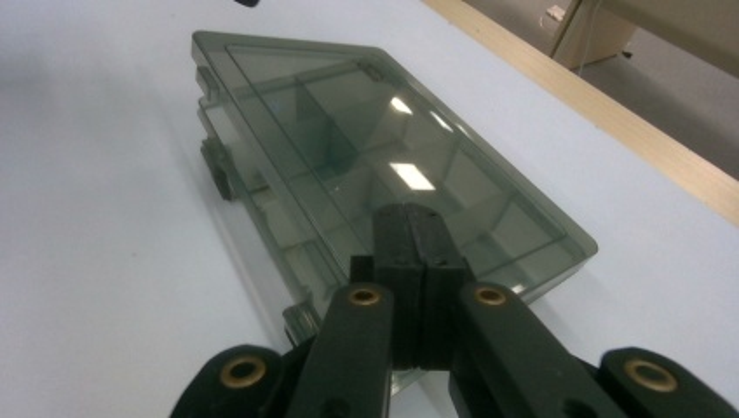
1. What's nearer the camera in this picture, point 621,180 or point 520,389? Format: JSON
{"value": "point 520,389"}
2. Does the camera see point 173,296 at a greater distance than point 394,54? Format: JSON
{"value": false}
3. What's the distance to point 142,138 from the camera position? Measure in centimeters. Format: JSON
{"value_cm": 25.8}
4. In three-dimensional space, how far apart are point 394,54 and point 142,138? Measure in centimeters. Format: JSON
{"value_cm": 23.3}
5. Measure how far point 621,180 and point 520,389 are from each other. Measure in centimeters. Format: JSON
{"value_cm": 29.8}
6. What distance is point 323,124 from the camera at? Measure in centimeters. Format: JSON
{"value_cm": 22.0}
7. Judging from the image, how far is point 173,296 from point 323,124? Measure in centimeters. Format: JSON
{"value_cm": 12.2}
